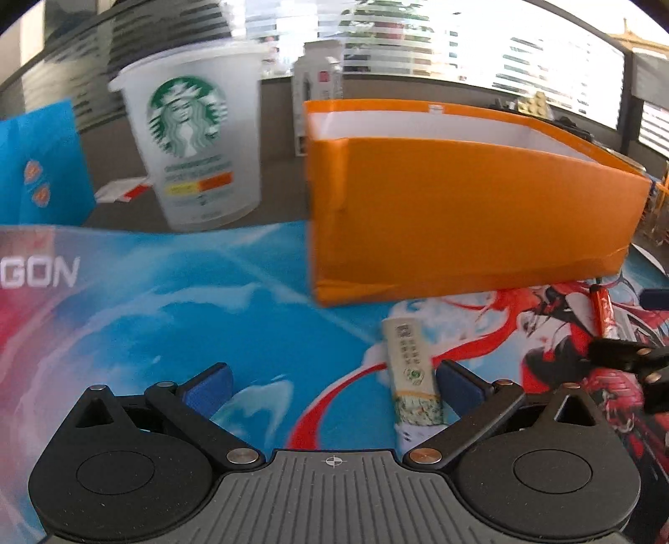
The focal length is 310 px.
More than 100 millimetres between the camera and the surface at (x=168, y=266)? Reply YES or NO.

YES.

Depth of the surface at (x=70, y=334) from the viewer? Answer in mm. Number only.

174

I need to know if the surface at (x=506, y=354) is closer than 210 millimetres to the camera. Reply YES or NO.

YES.

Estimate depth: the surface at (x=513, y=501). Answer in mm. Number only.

41

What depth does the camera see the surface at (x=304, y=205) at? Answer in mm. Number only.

314

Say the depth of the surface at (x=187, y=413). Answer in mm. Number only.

76

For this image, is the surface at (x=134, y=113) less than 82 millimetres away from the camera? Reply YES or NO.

NO.

